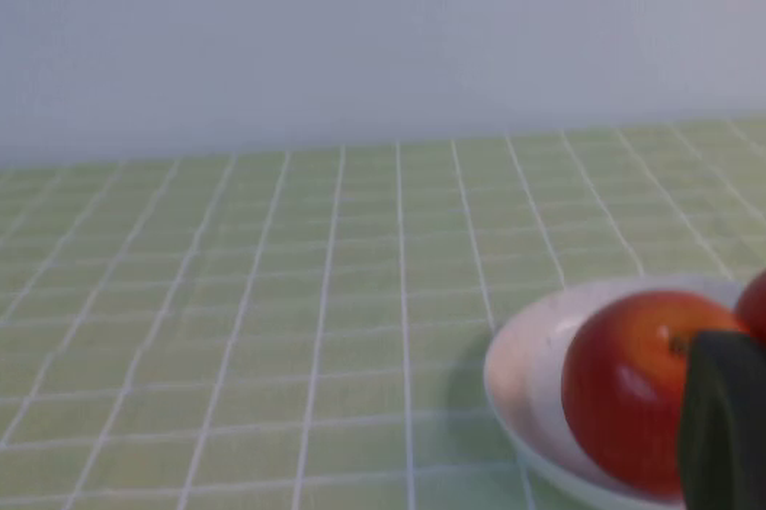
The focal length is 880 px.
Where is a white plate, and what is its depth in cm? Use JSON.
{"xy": [526, 353], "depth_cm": 44.5}
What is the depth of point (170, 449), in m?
0.406
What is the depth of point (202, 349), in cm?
48.4
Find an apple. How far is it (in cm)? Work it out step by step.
Pixel: (622, 379)
Opposite edges: (605, 471), (673, 291)
Size in pixels = √((673 − 605)² + (471 − 291)²) = 192 px
Physical size ≈ 7.4 cm
Distance from the camera = focal length × physical size / size in pixels = 880 × 7.4 / 192 = 33.9 cm
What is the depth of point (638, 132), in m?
0.757
